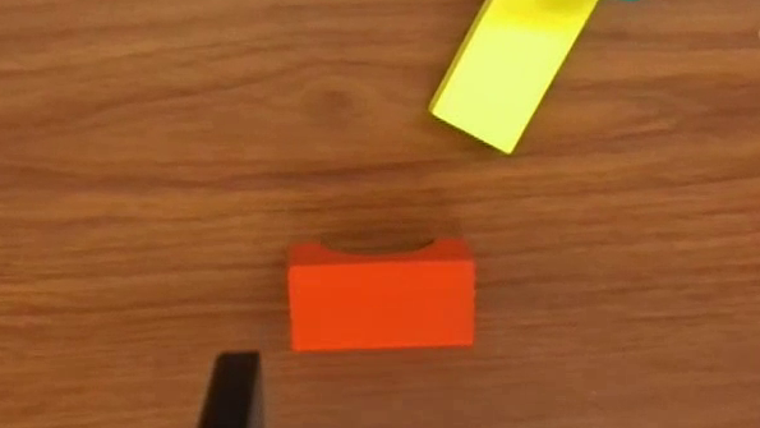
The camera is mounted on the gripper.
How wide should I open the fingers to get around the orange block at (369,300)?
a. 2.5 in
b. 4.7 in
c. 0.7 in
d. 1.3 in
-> d. 1.3 in
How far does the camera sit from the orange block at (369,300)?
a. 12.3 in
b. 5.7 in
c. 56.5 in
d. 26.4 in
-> a. 12.3 in
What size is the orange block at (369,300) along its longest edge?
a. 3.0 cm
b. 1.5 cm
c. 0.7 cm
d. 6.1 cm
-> d. 6.1 cm
